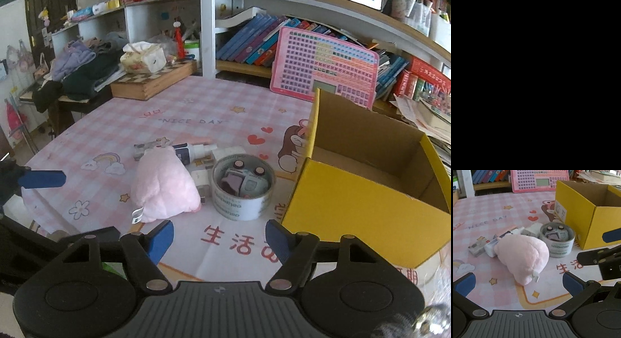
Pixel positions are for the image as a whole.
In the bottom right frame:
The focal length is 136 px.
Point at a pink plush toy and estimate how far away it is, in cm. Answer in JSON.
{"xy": [522, 256], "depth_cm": 21.2}
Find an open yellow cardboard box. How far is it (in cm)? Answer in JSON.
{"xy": [597, 217], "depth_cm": 24.6}
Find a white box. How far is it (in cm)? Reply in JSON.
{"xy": [533, 230], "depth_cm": 33.5}
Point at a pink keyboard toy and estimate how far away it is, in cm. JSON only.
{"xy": [538, 171], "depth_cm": 61.9}
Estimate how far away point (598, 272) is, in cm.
25.1
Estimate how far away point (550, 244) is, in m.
0.275
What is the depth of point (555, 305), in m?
0.205
